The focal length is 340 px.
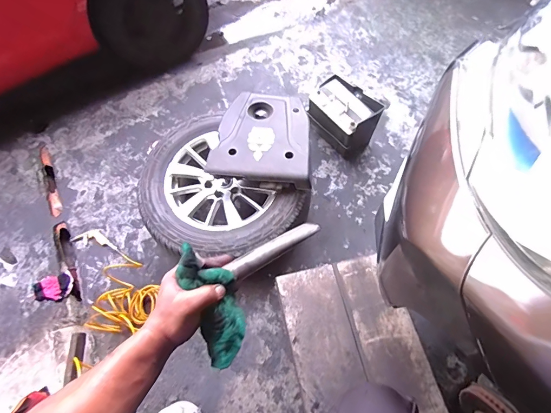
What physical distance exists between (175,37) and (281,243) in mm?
1970

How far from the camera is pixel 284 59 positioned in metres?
2.03

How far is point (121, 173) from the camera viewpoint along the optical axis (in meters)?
1.75

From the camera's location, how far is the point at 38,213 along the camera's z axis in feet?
5.37

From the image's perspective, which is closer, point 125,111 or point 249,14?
point 125,111

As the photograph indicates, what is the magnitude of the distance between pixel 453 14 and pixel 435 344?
6.353ft

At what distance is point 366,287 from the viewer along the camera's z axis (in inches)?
44.70

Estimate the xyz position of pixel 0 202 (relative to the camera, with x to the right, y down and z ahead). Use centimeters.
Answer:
(-136.4, -2.0, 168.2)

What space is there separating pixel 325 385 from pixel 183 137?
1.14 metres

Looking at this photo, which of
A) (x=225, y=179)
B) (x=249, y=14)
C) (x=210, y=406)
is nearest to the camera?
(x=210, y=406)

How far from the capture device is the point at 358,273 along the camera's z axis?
1.16 metres

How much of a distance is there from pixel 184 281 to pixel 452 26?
2315mm

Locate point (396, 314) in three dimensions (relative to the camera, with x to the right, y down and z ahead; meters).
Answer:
(0.389, 0.347, 1.092)

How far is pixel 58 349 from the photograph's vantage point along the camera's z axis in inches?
52.84

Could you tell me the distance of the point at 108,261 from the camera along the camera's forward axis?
1.51 m

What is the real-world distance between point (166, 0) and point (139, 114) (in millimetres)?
652

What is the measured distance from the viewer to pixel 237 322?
46.7 cm

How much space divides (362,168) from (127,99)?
55.16 inches

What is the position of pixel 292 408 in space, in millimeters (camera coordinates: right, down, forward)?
(62, 740, 1242)

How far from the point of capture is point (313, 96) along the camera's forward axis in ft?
5.46

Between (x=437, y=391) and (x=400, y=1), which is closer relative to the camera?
(x=437, y=391)

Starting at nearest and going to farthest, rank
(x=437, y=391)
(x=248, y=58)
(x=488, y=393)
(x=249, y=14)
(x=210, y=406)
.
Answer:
(x=488, y=393) < (x=437, y=391) < (x=210, y=406) < (x=248, y=58) < (x=249, y=14)

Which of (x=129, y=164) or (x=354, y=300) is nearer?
(x=354, y=300)
